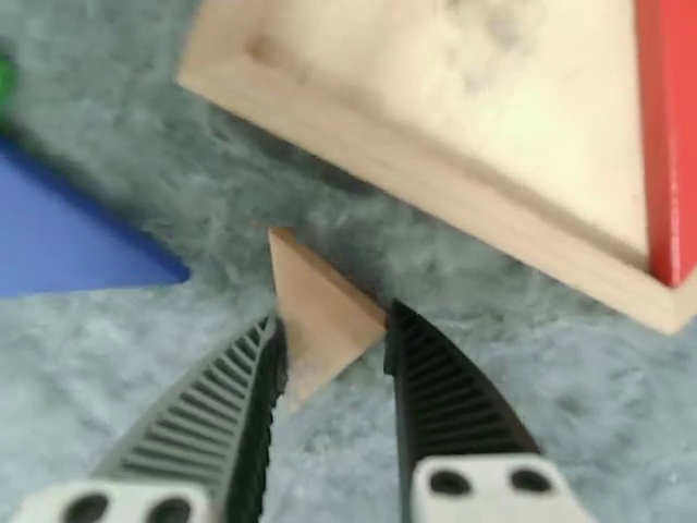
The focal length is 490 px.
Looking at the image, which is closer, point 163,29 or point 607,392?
point 163,29

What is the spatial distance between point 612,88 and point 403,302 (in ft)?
0.213

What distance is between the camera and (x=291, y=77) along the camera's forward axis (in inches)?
3.76

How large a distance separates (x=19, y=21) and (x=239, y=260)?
0.212ft

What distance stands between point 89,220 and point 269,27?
0.055m

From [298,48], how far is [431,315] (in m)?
0.070

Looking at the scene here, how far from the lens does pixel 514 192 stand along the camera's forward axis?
4.25 inches

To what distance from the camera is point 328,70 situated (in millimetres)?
97

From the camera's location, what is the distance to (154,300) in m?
0.123

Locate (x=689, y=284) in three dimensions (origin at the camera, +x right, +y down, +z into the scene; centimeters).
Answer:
(7.8, 0.5, 11.2)

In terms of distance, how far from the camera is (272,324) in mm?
115

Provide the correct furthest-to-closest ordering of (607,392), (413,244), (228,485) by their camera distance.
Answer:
(607,392) → (413,244) → (228,485)

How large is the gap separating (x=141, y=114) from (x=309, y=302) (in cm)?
5.4

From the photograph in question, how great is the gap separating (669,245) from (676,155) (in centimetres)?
2.0

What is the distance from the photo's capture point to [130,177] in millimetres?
110

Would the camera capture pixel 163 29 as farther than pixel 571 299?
No

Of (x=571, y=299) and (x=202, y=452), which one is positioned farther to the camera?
(x=571, y=299)

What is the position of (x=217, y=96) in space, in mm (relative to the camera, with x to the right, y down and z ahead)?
(-25, -31, 93)

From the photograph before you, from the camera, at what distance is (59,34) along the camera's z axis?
9.7 centimetres

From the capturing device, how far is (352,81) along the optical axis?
9.9 cm

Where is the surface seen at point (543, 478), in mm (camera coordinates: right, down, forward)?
(30, 33, 75)

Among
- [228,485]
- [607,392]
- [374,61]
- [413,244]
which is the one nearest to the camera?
[228,485]

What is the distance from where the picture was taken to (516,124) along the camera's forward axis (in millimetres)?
102
